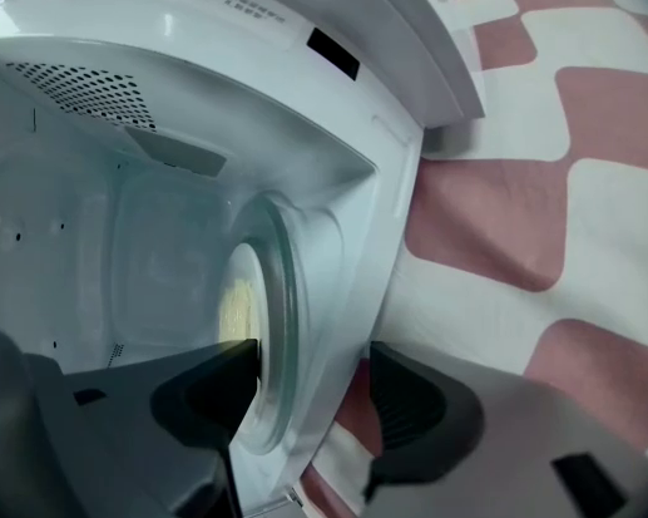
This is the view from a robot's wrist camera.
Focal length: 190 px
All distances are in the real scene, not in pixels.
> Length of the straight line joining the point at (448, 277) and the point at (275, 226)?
approx. 11.1 cm
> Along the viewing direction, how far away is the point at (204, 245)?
approx. 25.6 cm
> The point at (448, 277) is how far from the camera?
approx. 9.1 cm
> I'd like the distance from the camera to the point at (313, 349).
approx. 9.4 cm
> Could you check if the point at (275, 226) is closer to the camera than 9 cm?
no
